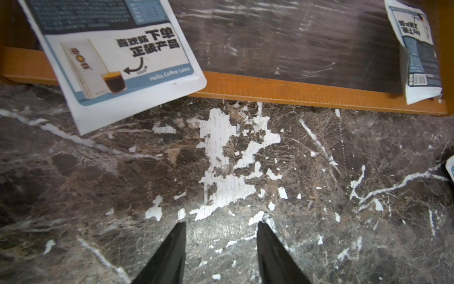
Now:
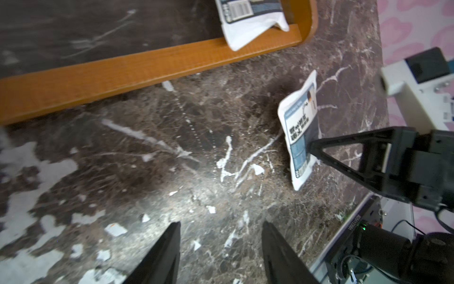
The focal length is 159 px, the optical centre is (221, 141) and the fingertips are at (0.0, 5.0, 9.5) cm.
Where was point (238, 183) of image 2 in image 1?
[360, 208]
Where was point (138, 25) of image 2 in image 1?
[334, 71]
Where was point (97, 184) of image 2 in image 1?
[284, 156]
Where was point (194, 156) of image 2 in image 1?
[338, 168]
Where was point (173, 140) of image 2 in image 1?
[330, 150]
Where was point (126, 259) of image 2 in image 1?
[280, 218]
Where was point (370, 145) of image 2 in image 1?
out of view
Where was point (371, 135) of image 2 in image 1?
out of view
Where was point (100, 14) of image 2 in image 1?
[319, 60]
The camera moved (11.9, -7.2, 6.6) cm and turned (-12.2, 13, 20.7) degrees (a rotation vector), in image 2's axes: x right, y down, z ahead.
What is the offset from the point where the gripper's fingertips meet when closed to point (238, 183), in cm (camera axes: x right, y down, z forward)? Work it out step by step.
Same point in image 1: (360, 208)
Lens distortion: small
With the camera's turn undone = (360, 208) rotated by (12.2, -13, -20.7) degrees = (310, 127)
Parallax in x = 310 − 238 = 72 px
Pixels from centre = 310 − 221 = 89 px
Depth = (focal length × move right − pixels from centre × move ahead) ÷ parallax = (159 × 11.9 − 89 × 6.6) ÷ 72 = (1892.1 − 587.4) ÷ 72 = 1304.7 ÷ 72 = 18.1 cm
Right of the camera ≈ 1.9 cm
Down from the camera ≈ 4.5 cm
Offset = (right, down, depth) − fingertips = (1.9, 4.5, 18.1) − (0.0, 5.0, 9.5) = (1.9, -0.5, 8.6) cm
Would closing now pinch that exact spot? no
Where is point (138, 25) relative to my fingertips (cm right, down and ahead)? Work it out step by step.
Same point in image 1: (334, 71)
Lens distortion: small
With the camera's turn undone = (334, 71) rotated by (12.2, -13, -20.7) degrees = (262, 5)
Parallax in x = 262 − 138 = 124 px
Pixels from centre = 262 − 221 = 41 px
Depth = (focal length × move right − pixels from centre × move ahead) ÷ parallax = (159 × 11.9 − 41 × 6.6) ÷ 124 = (1892.1 − 270.6) ÷ 124 = 1621.5 ÷ 124 = 13.1 cm
Right of the camera ≈ -6.9 cm
Down from the camera ≈ -9.0 cm
Offset = (right, down, depth) − fingertips = (-6.9, -9.0, 13.1) − (0.0, 5.0, 9.5) = (-6.9, -14.0, 3.6) cm
Would closing now pinch that exact spot? no
